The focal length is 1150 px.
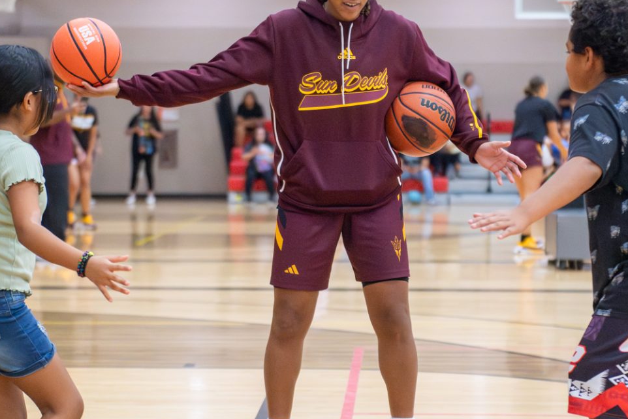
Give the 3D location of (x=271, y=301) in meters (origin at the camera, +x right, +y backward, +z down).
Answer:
(-0.30, -8.05, 0.64)

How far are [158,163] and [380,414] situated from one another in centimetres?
1818

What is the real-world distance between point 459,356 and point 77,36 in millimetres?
3112

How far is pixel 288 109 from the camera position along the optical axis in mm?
3672

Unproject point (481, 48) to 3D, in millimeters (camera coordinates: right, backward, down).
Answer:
(3195, -22077, -3075)

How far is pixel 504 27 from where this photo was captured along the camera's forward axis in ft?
72.2

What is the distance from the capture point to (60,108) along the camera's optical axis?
10758mm

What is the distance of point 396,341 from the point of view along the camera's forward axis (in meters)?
3.71

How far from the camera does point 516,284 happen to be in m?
9.05

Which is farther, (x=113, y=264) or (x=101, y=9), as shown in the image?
(x=101, y=9)

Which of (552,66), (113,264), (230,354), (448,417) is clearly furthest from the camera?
(552,66)

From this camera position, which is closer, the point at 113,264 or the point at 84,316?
the point at 113,264

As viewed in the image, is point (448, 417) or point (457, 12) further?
point (457, 12)

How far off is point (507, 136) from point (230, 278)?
1284 centimetres

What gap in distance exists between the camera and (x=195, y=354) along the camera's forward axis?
19.8 feet

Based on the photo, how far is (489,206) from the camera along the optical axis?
1897 centimetres

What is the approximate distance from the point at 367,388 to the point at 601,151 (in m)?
2.62

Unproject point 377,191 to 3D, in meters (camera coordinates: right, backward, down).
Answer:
(0.20, -3.66, -0.06)

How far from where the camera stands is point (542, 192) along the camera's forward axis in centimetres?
273

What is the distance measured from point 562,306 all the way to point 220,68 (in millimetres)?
4748

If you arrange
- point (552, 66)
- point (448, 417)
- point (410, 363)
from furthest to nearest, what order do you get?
1. point (552, 66)
2. point (448, 417)
3. point (410, 363)

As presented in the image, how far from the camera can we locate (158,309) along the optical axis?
768 centimetres

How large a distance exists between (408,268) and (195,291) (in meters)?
5.03
